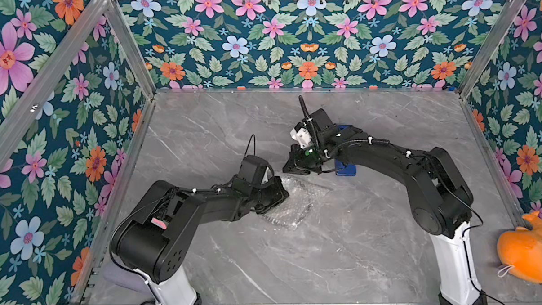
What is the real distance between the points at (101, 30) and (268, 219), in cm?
73.5
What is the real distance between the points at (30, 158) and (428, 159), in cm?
82.6
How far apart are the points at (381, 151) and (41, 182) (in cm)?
75.8
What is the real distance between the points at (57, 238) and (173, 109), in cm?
51.4
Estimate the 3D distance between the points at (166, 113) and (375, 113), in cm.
74.1
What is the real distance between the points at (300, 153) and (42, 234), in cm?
63.1
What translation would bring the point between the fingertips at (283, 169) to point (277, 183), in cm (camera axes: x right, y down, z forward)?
-1.3, 2.3, -8.8
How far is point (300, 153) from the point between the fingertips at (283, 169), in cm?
10.2
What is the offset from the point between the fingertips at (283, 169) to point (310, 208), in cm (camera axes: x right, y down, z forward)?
7.5, 10.3, -2.6
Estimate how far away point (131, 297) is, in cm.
79.4
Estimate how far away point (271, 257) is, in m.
0.853
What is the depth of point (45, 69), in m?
0.730
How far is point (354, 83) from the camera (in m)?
1.254
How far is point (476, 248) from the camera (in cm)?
86.6
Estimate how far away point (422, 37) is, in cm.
109.8
